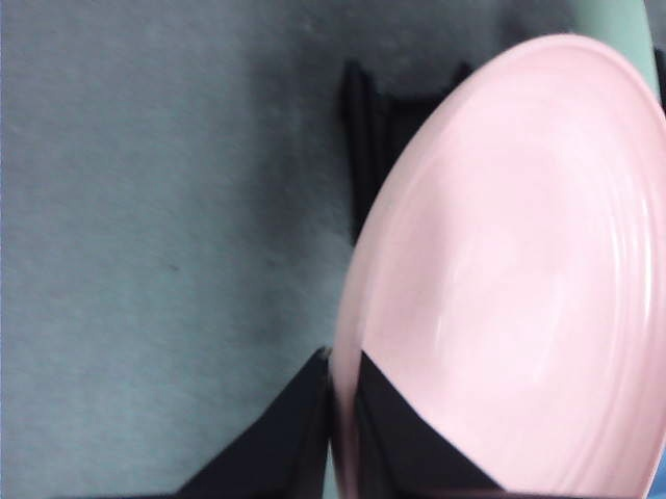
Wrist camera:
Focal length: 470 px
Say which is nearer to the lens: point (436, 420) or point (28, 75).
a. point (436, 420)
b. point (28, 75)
a.
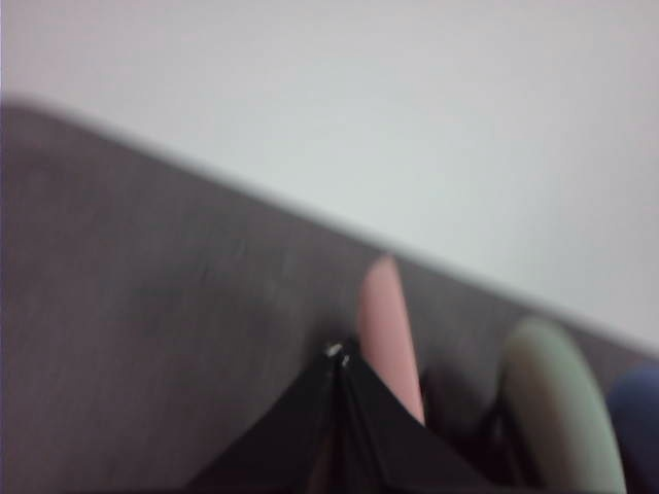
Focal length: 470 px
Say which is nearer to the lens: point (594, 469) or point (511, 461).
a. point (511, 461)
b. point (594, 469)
b.
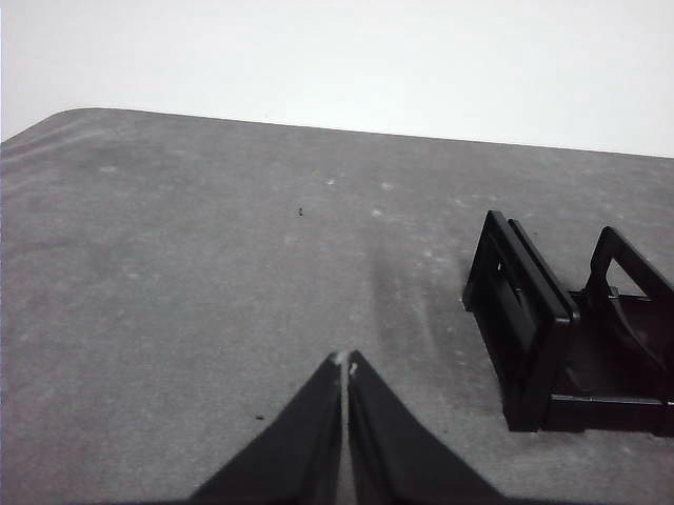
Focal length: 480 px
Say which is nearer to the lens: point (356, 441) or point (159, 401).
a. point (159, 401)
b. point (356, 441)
b.
